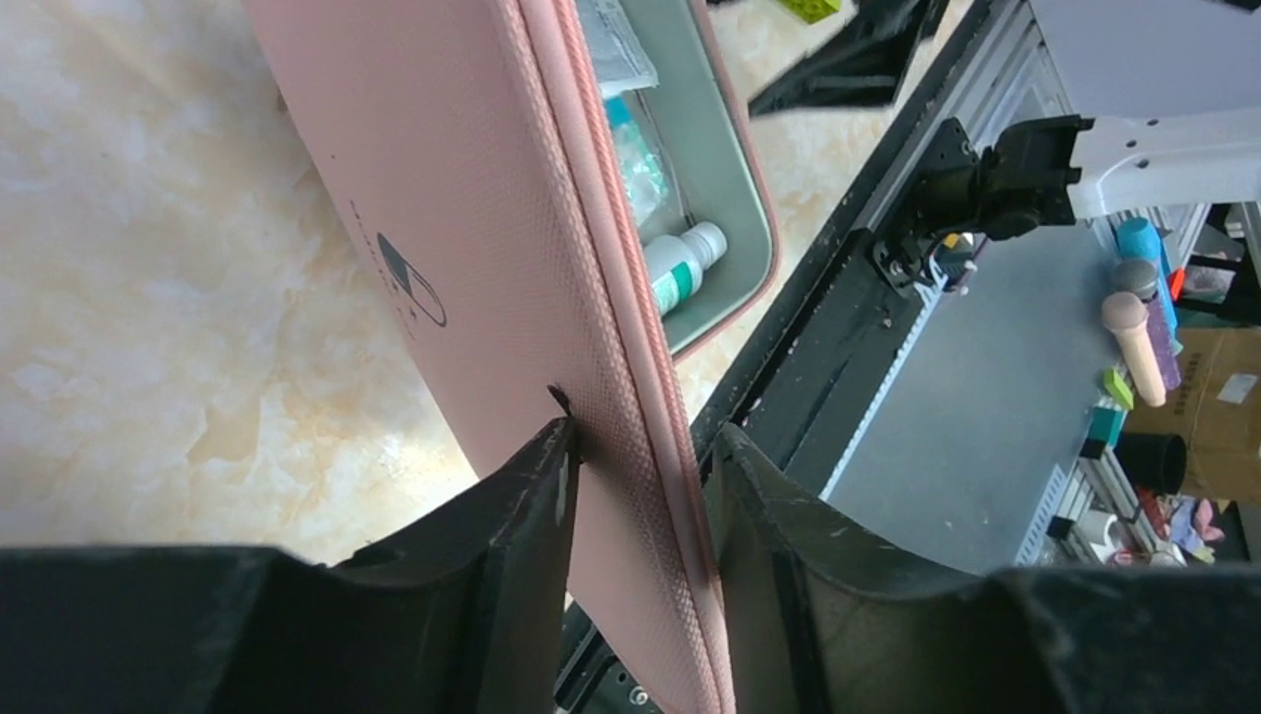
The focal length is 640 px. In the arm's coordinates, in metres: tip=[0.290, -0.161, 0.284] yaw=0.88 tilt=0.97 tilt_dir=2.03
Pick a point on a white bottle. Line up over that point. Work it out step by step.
White bottle: at (680, 256)
Spot straight below the gripper: (407, 384)
Offset right in the picture ≈ 0.163 m
Offset up in the picture ≈ 0.083 m
Picture right, in the arm's axes = (cos(yaw), sin(yaw)) = (cos(0.88), sin(0.88)) = (0.637, 0.771)
Picture up, in the arm's axes = (-sin(yaw), cos(yaw)) = (-0.771, 0.637)
Move = offset right × picture right + offset up × picture up = 0.163 × (0.637, 0.771) + 0.083 × (-0.771, 0.637) = (0.040, 0.179) m
Target = tip + move = (0.290, -0.161) + (0.040, 0.179) = (0.330, 0.018) m
Distance to move = √(0.040² + 0.179²) = 0.183 m
Lined up before moving (within 0.02 m)? 0.183 ≥ 0.02, so no
